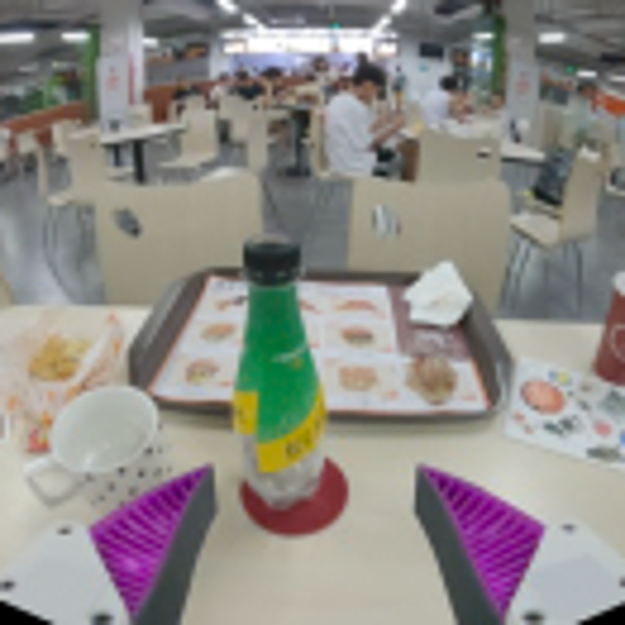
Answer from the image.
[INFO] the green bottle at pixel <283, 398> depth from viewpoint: 23.1 cm
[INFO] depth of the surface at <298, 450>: 24.9 cm
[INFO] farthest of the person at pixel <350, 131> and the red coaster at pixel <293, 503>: the person
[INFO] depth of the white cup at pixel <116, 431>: 31.7 cm
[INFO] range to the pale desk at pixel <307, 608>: 23.5 cm
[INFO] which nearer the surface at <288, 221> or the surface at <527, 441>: the surface at <527, 441>
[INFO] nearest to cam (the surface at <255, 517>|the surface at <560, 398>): the surface at <255, 517>
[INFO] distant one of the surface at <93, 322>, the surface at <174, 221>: the surface at <174, 221>
